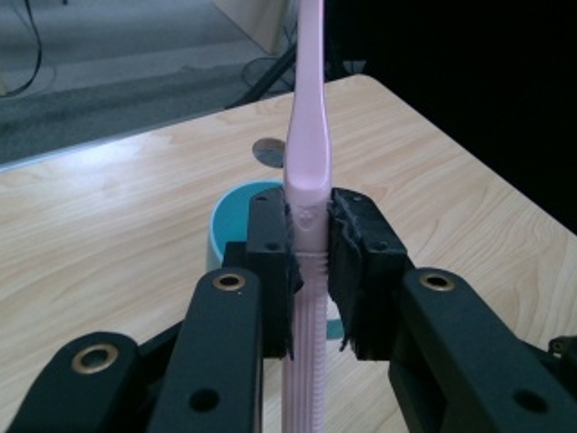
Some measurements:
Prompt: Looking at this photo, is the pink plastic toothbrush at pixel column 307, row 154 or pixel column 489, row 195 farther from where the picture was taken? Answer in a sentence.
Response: Between the pink plastic toothbrush at pixel column 307, row 154 and pixel column 489, row 195, the more distant from the lens is pixel column 489, row 195.

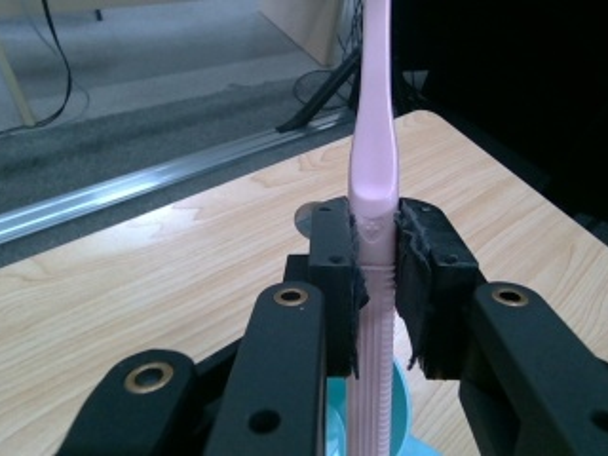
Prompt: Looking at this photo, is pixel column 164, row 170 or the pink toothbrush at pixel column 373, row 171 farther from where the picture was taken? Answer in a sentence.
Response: Between pixel column 164, row 170 and the pink toothbrush at pixel column 373, row 171, the more distant from the lens is pixel column 164, row 170.

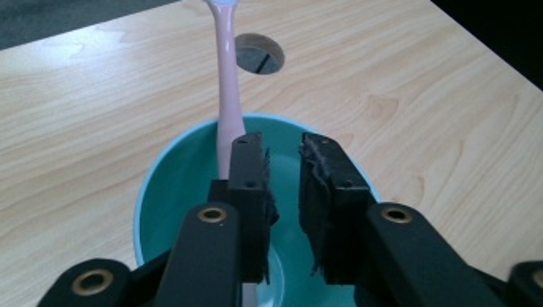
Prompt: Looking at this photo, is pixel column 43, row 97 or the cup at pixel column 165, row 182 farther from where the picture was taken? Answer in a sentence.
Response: Between pixel column 43, row 97 and the cup at pixel column 165, row 182, the more distant from the lens is pixel column 43, row 97.

